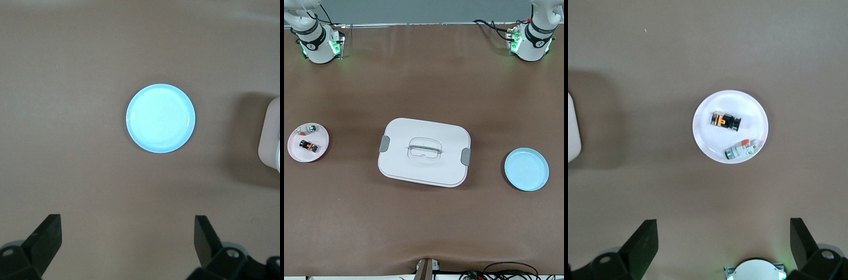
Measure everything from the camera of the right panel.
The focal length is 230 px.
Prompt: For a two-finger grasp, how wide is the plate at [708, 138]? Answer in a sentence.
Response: The plate at [708, 138] measures 7.3 inches across.

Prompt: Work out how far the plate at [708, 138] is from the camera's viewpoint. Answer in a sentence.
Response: Relative to the camera, the plate at [708, 138] sits at a depth of 22.5 inches.

